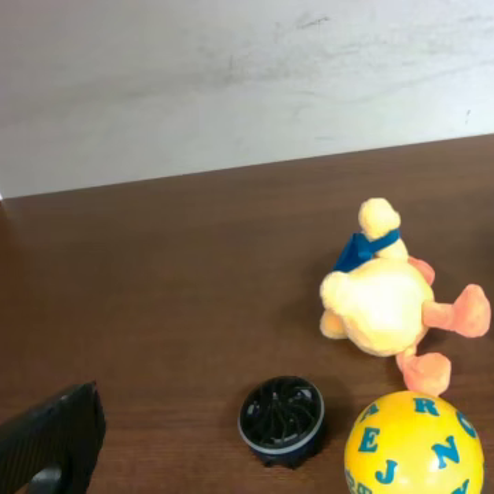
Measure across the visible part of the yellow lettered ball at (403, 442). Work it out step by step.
Actual size ≈ 6.4 cm
Opposite edges: (347, 442), (479, 442)
Size in the image = 479 - 347 = 132 px
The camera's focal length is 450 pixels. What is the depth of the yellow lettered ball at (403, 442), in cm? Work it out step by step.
Distance = focal length · actual size / size in the image = 450 · 6.4 / 132 = 21.8 cm
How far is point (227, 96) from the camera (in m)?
0.584
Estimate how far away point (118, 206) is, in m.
0.596
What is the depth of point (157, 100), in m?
0.591
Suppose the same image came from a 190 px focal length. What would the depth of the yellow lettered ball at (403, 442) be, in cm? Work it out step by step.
Distance = focal length · actual size / size in the image = 190 · 6.4 / 132 = 9.2 cm
